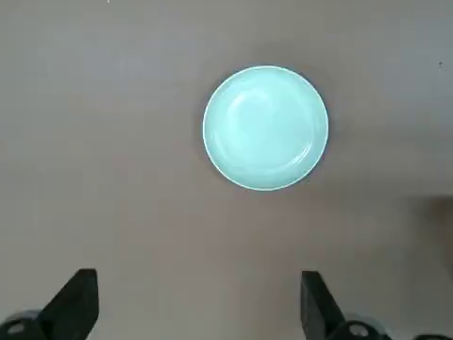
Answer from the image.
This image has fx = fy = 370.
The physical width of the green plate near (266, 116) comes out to 20cm.
